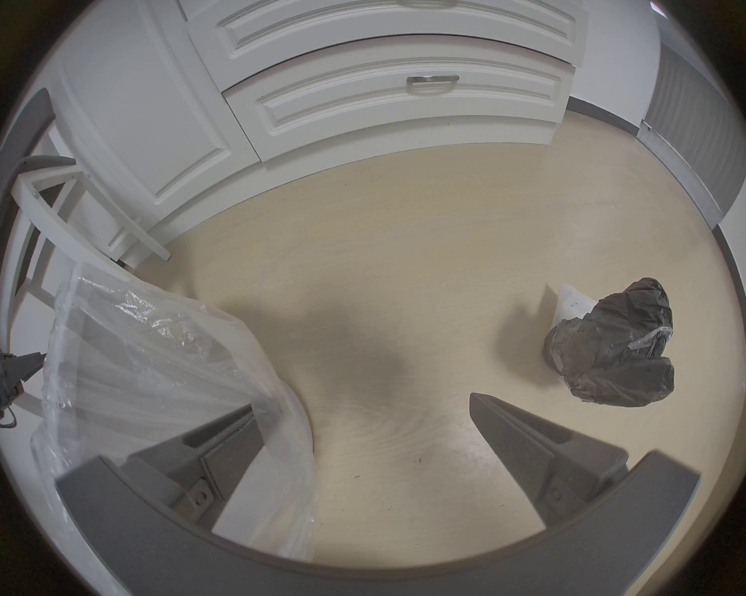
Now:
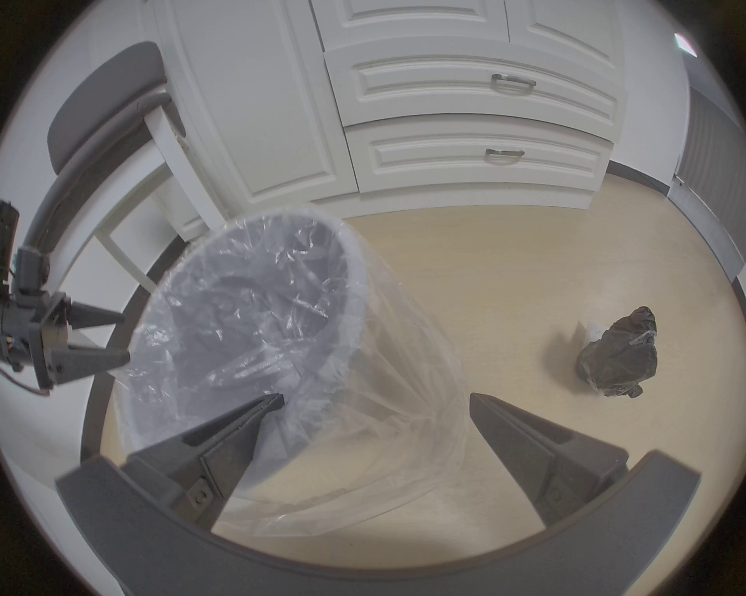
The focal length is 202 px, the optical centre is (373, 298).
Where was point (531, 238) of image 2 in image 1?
[479, 180]
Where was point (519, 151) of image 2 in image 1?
[452, 76]
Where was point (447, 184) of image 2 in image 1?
[365, 129]
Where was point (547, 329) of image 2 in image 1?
[503, 301]
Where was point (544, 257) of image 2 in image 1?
[496, 202]
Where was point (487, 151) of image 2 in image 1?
[409, 80]
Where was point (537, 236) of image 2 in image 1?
[486, 178]
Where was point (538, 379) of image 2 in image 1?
[490, 375]
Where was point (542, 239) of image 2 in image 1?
[493, 180]
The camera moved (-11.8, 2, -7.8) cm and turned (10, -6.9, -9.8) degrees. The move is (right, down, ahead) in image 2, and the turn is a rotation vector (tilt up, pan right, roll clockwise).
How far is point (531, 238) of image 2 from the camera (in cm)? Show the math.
Same point in image 1: (479, 180)
Lens distortion: too large to triangulate
Estimated depth ≈ 42.5 cm
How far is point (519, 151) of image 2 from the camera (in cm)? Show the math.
Same point in image 1: (452, 76)
Lens distortion: too large to triangulate
Estimated depth ≈ 37.7 cm
